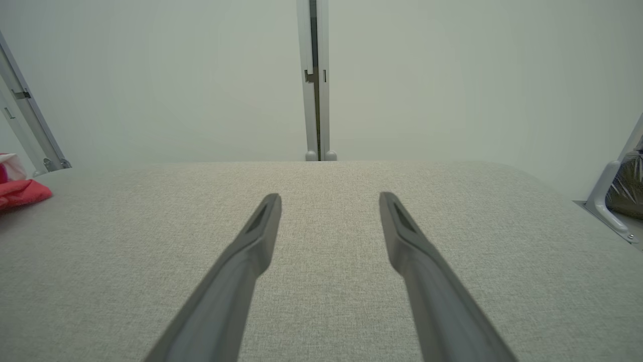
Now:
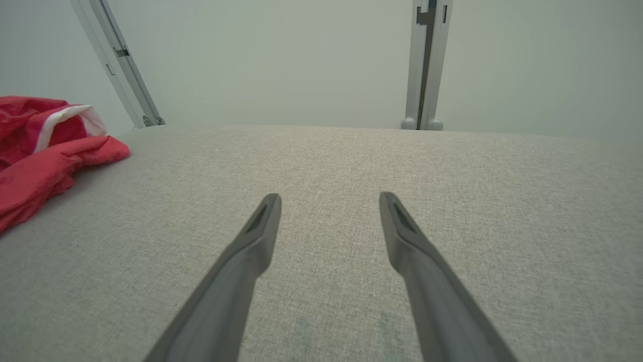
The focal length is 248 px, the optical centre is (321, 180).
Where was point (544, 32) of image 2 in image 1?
[389, 90]
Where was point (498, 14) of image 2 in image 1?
[359, 77]
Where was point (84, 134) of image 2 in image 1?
[6, 180]
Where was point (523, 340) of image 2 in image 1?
[323, 262]
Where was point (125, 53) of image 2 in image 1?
[26, 95]
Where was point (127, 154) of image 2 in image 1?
[49, 194]
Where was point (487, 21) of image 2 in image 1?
[352, 82]
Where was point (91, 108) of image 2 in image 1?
[15, 156]
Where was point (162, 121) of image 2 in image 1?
[67, 164]
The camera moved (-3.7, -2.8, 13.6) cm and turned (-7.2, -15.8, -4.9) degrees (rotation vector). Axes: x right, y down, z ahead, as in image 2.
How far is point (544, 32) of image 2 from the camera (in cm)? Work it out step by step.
Same point in image 1: (389, 90)
Lens distortion: too large to triangulate
Estimated depth ≈ 49.5 cm
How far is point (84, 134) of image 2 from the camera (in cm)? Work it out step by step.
Same point in image 1: (6, 180)
Lens distortion: too large to triangulate
Estimated depth ≈ 35.3 cm
